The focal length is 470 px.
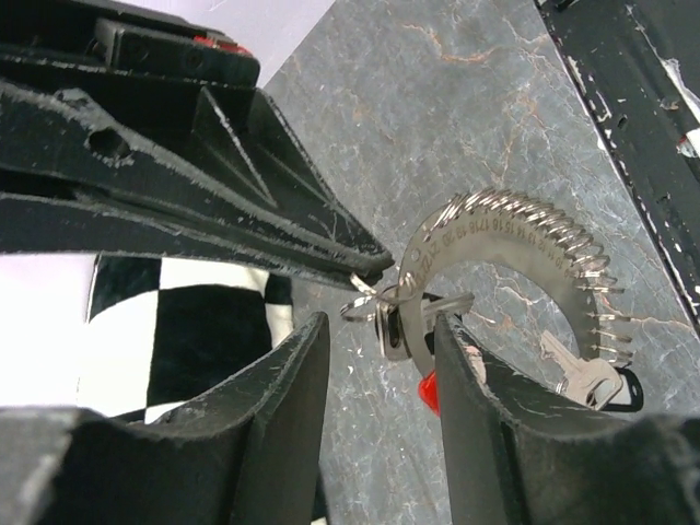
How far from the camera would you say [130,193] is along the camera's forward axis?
0.418 ft

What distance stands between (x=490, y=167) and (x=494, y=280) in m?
0.116

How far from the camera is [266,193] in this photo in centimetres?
14.4

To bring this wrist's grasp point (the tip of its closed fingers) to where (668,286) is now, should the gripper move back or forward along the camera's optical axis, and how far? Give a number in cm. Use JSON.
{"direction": "forward", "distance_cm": 17.2}

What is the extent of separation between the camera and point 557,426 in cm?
6.5

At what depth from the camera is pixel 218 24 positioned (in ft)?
2.787

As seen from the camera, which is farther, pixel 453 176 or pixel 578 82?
pixel 453 176

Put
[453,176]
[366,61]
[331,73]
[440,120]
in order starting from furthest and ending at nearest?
[331,73]
[366,61]
[440,120]
[453,176]

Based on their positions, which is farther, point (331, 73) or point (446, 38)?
point (331, 73)

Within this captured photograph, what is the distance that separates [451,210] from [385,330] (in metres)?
0.047

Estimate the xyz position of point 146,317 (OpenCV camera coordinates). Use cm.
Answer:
(-25.3, 6.9, 60.9)

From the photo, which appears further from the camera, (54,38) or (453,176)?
(453,176)

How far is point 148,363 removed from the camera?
574 millimetres

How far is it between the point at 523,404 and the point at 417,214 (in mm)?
465

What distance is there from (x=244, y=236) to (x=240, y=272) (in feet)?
1.714

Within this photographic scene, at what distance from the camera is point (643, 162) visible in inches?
13.86

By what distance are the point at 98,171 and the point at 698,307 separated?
1.166ft

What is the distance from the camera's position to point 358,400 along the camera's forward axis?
54.2cm

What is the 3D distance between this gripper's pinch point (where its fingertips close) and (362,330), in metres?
0.418

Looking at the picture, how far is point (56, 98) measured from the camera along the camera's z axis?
0.375ft

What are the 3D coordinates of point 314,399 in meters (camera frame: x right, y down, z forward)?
(-0.008, 0.033, 0.113)

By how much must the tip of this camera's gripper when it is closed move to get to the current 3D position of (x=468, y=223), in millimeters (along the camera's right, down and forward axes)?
(32, -33, 14)

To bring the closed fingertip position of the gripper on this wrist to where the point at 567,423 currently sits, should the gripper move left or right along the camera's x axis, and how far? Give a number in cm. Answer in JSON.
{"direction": "right", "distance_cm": 2.1}

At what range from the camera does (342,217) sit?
154 mm

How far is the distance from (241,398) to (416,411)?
16.48 inches

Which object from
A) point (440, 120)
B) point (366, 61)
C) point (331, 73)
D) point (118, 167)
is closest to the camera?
point (118, 167)

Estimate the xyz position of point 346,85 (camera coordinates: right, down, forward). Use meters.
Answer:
(-0.004, -0.263, 0.707)
